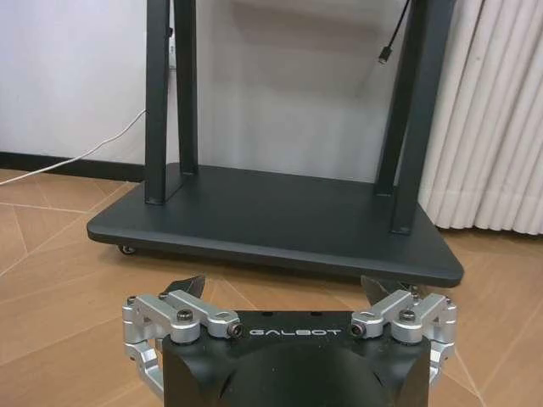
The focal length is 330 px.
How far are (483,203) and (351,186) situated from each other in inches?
12.88

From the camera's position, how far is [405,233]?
2.199 ft

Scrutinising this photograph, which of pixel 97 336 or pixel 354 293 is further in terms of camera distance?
pixel 354 293

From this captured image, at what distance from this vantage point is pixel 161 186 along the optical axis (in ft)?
2.353

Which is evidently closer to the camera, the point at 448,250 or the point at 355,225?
the point at 448,250

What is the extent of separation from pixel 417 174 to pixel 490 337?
1.007 ft

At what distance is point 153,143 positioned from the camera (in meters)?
0.690

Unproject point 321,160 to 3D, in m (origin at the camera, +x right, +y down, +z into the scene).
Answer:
(0.161, -0.137, 0.991)

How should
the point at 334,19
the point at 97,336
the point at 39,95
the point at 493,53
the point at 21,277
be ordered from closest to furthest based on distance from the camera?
the point at 97,336
the point at 21,277
the point at 493,53
the point at 334,19
the point at 39,95

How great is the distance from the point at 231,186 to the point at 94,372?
1.717 ft

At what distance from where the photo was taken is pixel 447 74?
73.4 cm

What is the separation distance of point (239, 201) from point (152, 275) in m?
0.256

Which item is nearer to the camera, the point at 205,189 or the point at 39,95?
the point at 205,189

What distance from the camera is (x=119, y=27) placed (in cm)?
89.2

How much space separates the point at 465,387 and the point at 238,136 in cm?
78.7

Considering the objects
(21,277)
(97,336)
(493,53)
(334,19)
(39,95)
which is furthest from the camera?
(39,95)

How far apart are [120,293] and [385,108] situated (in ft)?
2.612

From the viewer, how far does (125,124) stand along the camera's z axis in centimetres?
100.2

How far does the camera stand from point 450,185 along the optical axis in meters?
0.810

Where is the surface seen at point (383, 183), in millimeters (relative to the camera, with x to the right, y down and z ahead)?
(300, -60, 859)

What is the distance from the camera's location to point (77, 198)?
0.931m

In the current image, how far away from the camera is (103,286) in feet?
1.988

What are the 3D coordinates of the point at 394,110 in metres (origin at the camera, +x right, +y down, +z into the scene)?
(0.302, -0.229, 0.788)
